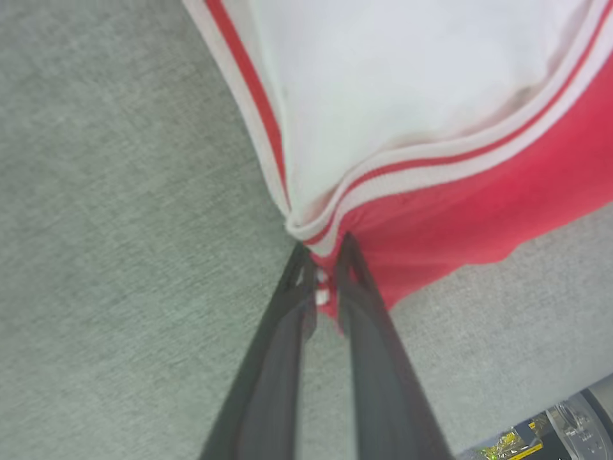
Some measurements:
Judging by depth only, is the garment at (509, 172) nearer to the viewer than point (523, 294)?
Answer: yes
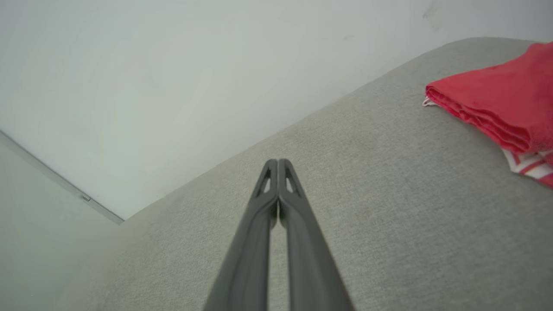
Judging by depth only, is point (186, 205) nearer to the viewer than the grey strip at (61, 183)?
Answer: yes
